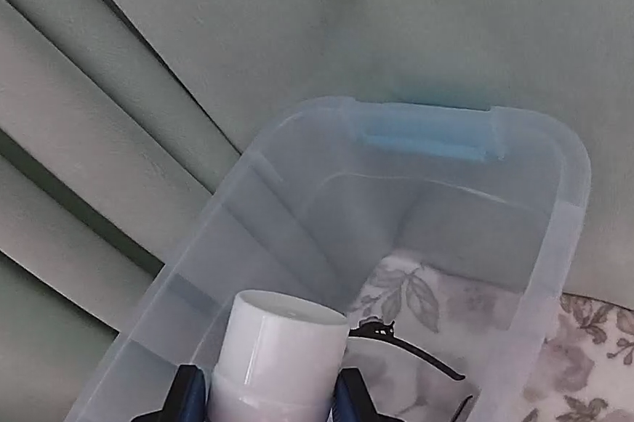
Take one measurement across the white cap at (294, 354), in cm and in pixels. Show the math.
Physical size ~ 3.0 cm
Edge pixels: (224, 335), (339, 366)
Size in the image = sqrt((339 - 224)**2 + (366 - 335)**2) = 119 px
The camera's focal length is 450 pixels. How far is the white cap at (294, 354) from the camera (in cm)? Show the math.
Depth = focal length * physical size / size in the image = 450 * 3.0 / 119 = 11.3 cm
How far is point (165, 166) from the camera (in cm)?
25.7
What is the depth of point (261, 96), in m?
0.27
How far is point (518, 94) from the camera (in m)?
0.17
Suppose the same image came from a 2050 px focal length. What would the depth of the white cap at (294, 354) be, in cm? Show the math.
Depth = focal length * physical size / size in the image = 2050 * 3.0 / 119 = 51.7 cm
